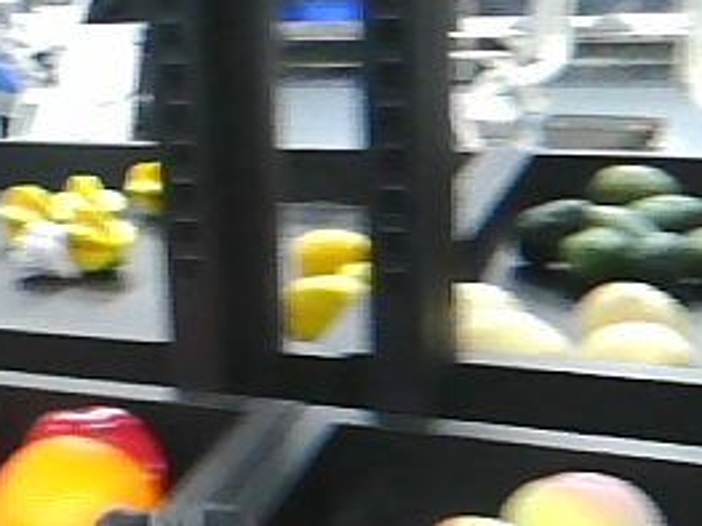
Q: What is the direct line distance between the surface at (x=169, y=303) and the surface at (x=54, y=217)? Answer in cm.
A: 62.6 cm
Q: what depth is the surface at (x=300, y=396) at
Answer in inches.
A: 35.8 in
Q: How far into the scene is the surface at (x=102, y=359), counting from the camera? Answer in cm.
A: 95.0 cm
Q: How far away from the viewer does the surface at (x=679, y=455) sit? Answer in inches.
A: 29.5 in
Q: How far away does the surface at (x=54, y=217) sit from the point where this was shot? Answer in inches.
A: 56.0 in
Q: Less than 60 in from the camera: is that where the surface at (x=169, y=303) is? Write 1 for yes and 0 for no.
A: 1
